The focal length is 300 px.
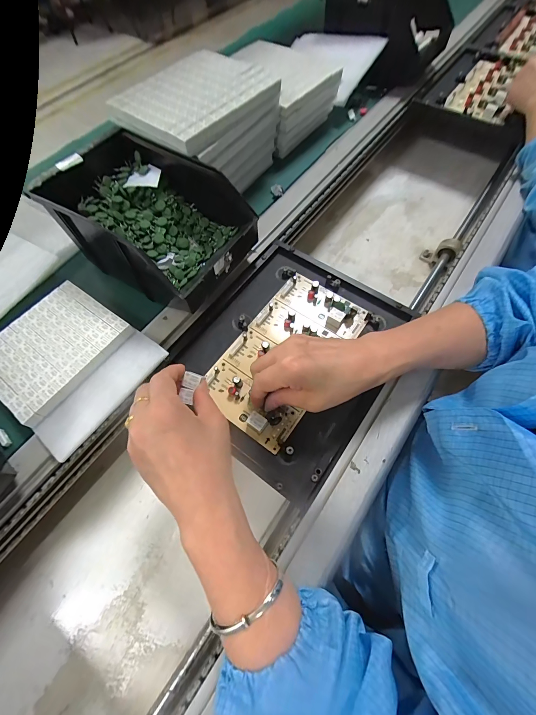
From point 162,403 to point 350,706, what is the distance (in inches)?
9.40

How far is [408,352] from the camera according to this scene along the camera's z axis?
290mm

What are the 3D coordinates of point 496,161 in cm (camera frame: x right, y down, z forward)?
(55.3, -47.3, 72.9)

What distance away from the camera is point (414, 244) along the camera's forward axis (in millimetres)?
595

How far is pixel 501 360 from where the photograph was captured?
12.59 inches

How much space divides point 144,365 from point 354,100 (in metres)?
0.687

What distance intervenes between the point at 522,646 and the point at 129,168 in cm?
58.6

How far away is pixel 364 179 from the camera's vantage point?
0.679m

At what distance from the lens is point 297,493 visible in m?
0.309

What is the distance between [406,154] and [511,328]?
68.9cm

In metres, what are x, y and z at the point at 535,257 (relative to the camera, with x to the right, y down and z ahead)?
(0.629, -0.234, 0.711)

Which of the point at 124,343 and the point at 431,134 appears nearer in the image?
the point at 124,343

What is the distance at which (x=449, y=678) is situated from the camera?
0.585 feet

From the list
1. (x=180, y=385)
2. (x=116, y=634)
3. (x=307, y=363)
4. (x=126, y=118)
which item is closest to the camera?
(x=307, y=363)

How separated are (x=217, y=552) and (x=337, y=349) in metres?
0.195

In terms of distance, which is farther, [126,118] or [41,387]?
[126,118]

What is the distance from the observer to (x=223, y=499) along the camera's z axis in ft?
0.753

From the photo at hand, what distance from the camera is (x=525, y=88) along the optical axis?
59.3cm

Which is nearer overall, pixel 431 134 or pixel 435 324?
pixel 435 324

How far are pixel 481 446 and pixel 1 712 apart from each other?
55.4cm

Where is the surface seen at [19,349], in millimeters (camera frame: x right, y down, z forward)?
(-306, -10, 371)

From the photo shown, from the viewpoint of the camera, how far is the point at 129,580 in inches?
14.68

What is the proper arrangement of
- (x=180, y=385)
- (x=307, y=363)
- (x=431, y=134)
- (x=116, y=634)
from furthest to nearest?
(x=431, y=134) > (x=116, y=634) > (x=180, y=385) > (x=307, y=363)
